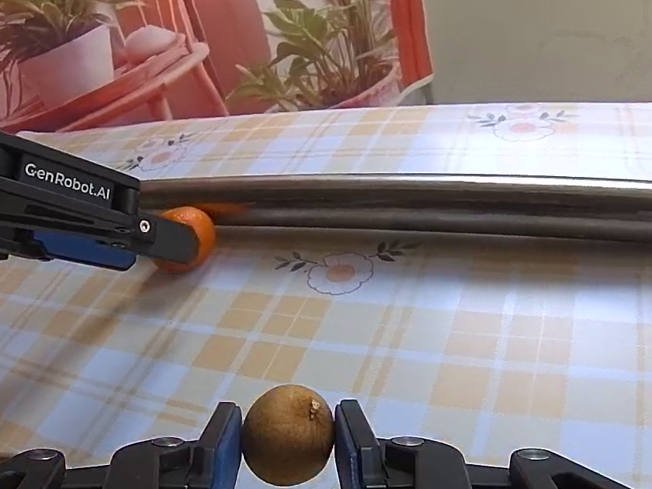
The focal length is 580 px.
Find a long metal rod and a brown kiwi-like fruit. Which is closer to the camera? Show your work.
Long metal rod: pixel (462, 205), depth: about 25.2 cm
Brown kiwi-like fruit: pixel (286, 436), depth: about 12.2 cm
Comparison: 12.2 < 25.2
Closer: brown kiwi-like fruit
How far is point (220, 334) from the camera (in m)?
0.26
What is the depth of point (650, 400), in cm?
16.8
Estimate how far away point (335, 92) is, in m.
1.03
